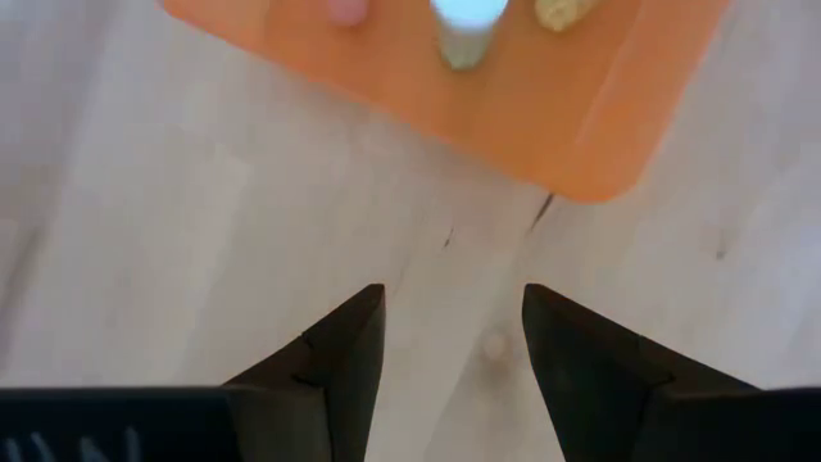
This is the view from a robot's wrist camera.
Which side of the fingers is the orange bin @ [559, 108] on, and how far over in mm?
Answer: 59 right
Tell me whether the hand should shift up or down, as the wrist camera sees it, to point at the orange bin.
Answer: up
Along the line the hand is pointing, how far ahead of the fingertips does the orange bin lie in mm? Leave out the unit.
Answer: 111
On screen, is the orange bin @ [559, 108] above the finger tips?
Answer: yes
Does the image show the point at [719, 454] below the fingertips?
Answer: yes
